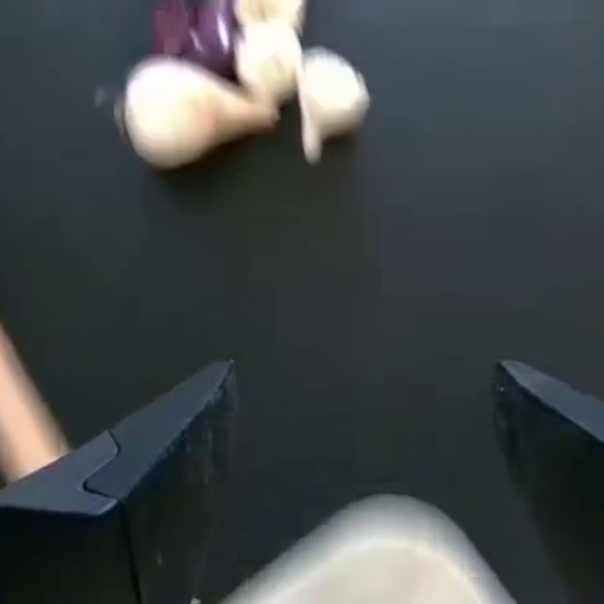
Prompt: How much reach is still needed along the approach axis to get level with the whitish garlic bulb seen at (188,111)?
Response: 0.17 m

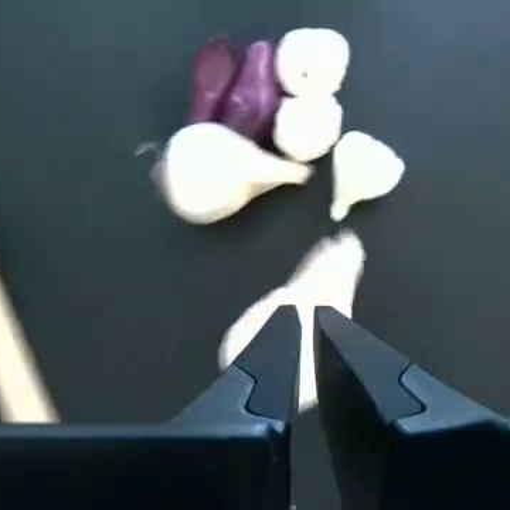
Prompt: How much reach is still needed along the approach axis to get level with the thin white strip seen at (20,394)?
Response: 0.11 m

